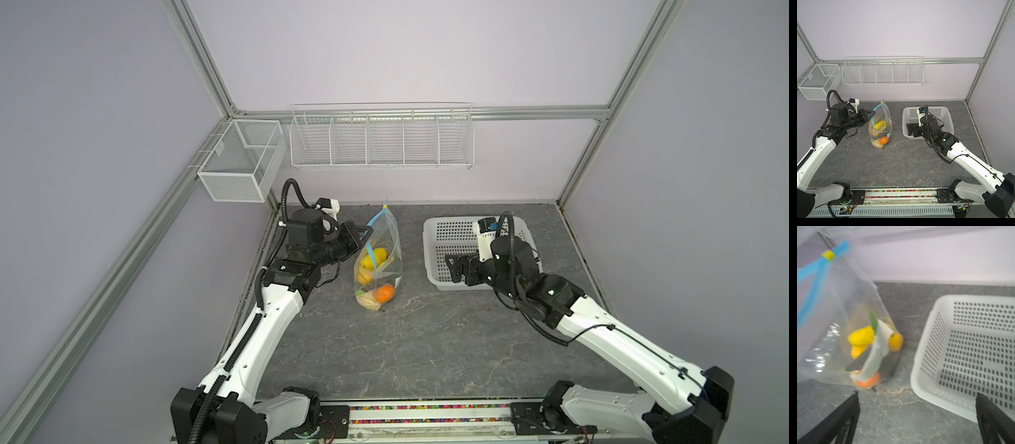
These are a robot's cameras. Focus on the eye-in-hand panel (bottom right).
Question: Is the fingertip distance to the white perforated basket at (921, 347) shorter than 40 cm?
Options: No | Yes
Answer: Yes

